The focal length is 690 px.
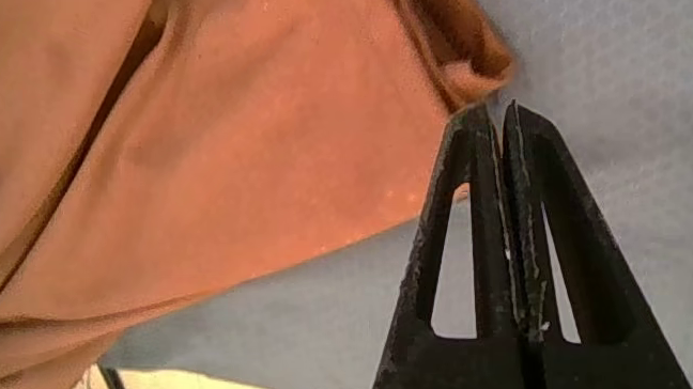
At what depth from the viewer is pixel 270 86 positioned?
12.01 inches

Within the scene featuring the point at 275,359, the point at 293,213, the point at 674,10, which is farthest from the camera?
the point at 275,359

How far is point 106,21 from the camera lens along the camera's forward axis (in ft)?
1.062

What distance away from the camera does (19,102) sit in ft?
1.158

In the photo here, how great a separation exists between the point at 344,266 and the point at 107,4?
0.558 feet

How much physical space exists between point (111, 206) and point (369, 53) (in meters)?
0.166

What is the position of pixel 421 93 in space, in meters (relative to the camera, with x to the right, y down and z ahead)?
(0.030, -0.040, 0.265)

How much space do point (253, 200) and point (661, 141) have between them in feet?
0.592

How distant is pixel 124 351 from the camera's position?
493 millimetres

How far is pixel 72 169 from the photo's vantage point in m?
0.371

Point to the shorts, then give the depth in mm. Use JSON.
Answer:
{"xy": [178, 102], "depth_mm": 336}

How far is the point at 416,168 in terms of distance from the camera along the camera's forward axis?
276 millimetres

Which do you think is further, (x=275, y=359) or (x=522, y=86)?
(x=275, y=359)

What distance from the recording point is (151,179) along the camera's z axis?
34.8cm

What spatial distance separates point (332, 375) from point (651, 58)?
10.24 inches

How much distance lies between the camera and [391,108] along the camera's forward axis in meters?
0.275

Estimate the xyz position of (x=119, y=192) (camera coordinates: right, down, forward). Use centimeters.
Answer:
(-11.2, -0.2, 36.1)
